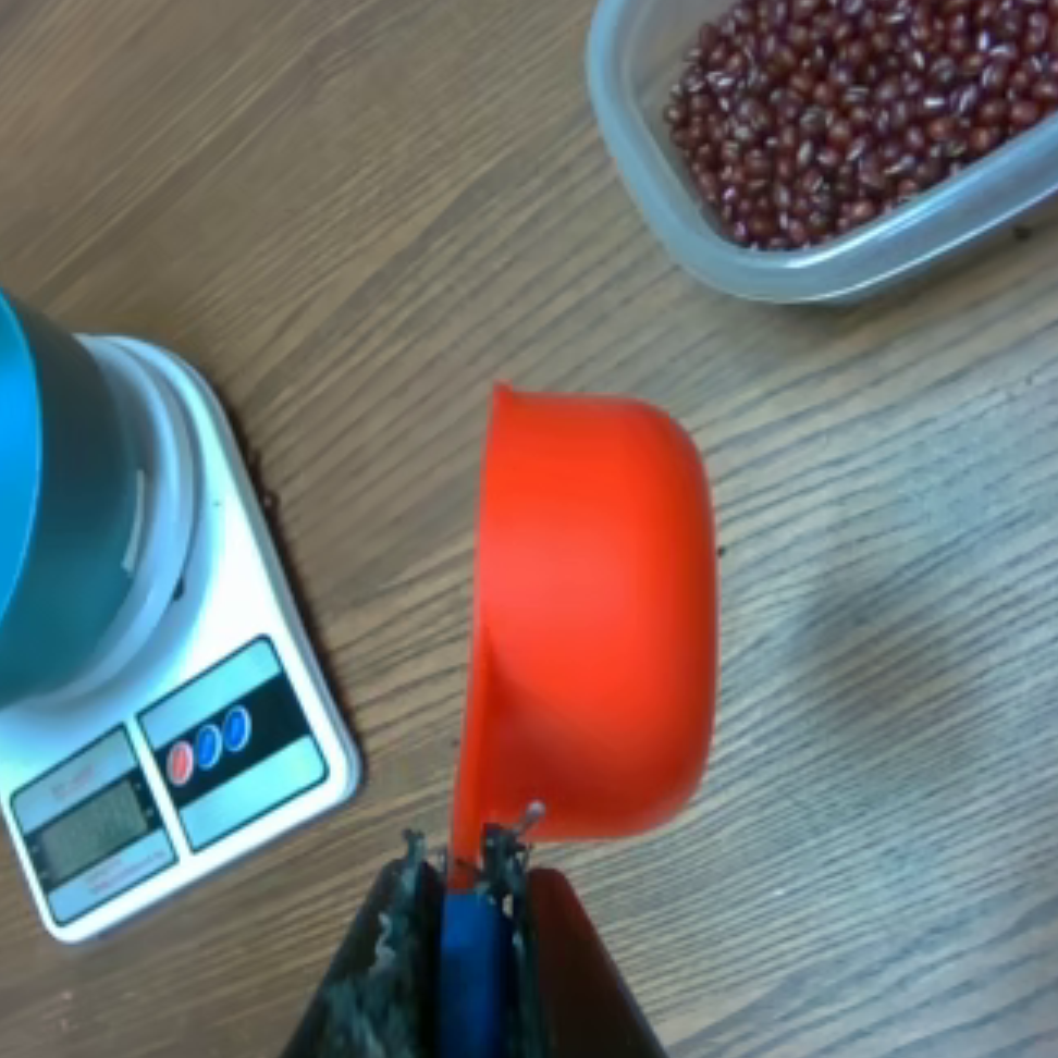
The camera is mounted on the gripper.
Could a parallel gripper set to 60 mm close around the orange scoop? Return a boolean. true
Which one is more in the foreground, the orange scoop or the bowl at x=951, y=223? the orange scoop
What's the end-to-end length of the orange scoop? 56 mm
